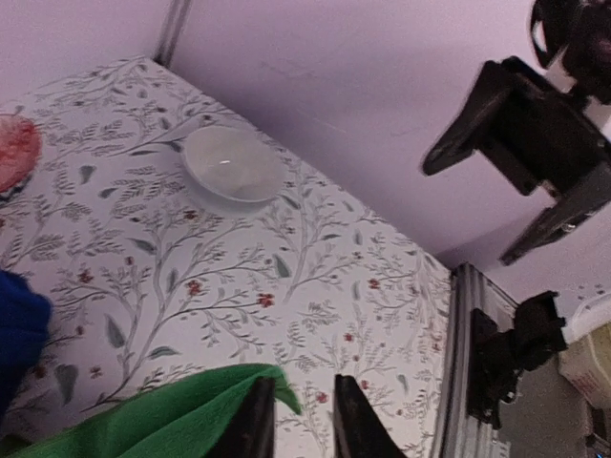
- Measuring x from the photo's centre, increasing to the right, is the green towel seen at column 132, row 431's horizontal error negative or positive?
- negative
- If the camera pans left, will the green towel seen at column 132, row 431 drift toward the middle of the frame?
- yes
